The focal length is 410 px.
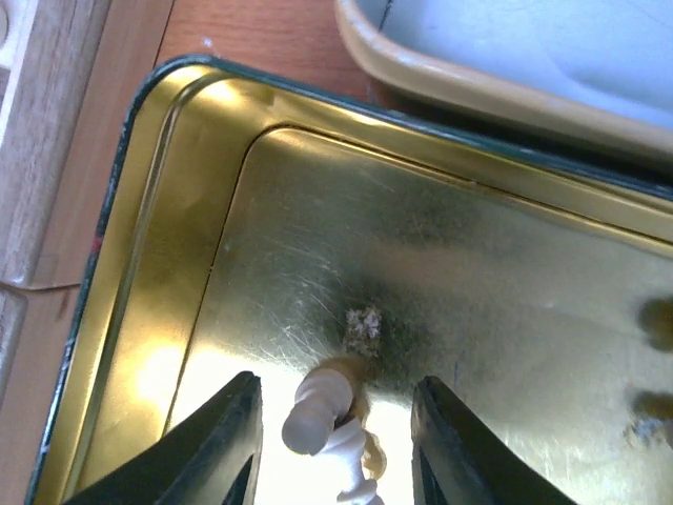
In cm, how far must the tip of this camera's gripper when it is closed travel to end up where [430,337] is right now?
3.2

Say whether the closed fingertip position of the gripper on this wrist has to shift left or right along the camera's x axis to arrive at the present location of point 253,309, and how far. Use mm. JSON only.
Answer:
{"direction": "left", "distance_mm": 26}

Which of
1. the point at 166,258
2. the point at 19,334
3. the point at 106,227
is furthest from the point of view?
the point at 19,334

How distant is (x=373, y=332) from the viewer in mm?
117

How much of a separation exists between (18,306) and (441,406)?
0.119 metres

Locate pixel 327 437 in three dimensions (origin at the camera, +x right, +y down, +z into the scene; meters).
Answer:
(-0.002, 0.045, 0.099)

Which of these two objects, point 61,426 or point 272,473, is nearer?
point 61,426

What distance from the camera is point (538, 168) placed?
6.6cm

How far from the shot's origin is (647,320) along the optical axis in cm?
10.3

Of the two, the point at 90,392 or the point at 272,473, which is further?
the point at 272,473

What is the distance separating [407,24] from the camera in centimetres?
11.1

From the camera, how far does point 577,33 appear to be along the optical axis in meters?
0.103

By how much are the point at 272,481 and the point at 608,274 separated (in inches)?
4.43

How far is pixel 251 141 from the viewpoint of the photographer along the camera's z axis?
12.0 centimetres

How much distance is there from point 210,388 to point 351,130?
0.289ft

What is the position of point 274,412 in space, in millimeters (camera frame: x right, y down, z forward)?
(-18, 49, 124)

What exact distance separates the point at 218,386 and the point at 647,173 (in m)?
0.119

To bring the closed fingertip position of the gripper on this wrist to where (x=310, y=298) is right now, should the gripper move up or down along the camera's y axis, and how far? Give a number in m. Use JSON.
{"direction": "up", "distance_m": 0.019}

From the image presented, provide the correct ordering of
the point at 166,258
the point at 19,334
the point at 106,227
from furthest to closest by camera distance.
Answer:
the point at 19,334 → the point at 166,258 → the point at 106,227

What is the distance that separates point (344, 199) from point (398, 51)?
5.9 cm

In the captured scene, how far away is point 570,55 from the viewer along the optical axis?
0.104 metres

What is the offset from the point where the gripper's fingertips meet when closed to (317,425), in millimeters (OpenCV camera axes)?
(-6, 9, 3)

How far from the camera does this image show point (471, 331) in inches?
4.41

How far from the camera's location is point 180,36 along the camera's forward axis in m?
0.128

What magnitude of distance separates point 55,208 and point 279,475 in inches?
4.01

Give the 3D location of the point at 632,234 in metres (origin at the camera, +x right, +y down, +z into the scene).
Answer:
(0.075, -0.004, 0.102)

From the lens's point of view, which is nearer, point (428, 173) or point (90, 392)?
point (90, 392)
